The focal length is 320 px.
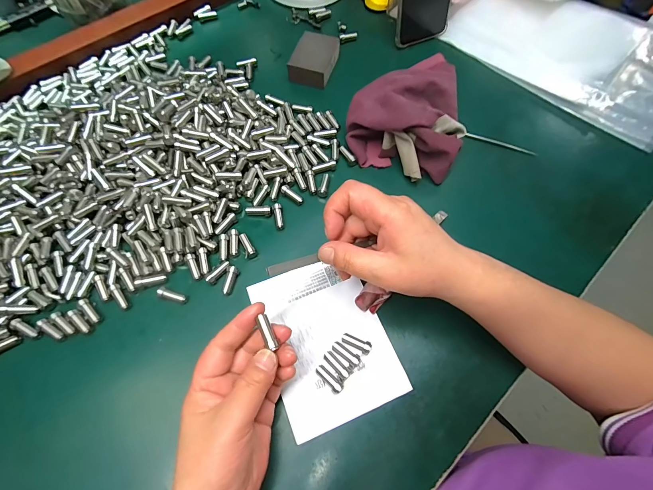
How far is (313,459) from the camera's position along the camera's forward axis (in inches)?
9.99

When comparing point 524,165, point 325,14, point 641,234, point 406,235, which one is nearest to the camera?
point 406,235

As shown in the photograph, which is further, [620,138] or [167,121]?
[620,138]

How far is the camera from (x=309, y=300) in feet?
0.998

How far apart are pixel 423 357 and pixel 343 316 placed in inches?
3.12

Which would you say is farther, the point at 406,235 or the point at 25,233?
the point at 25,233

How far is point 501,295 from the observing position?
233 mm

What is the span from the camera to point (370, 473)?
0.819 ft

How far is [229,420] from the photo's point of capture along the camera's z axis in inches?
8.01

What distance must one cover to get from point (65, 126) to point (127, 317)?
223 mm

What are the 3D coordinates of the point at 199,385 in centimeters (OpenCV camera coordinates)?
(-8.9, 9.8, 22.2)

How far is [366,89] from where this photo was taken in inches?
14.17

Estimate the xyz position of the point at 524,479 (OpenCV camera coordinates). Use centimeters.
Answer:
(13.3, 15.7, 21.4)

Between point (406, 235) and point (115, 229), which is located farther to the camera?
point (115, 229)

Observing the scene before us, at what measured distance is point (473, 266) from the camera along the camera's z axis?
236mm

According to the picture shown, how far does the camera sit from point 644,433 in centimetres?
22.1

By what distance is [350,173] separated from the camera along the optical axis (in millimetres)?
362

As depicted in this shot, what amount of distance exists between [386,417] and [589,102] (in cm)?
42.3

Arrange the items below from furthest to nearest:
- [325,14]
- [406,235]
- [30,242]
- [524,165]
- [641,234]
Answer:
[641,234] → [325,14] → [524,165] → [30,242] → [406,235]

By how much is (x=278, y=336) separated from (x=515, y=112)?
15.11 inches

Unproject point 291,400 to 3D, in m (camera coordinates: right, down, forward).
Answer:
(-0.030, 0.131, 0.268)

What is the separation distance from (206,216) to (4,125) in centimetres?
28.5

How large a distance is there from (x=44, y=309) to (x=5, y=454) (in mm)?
115
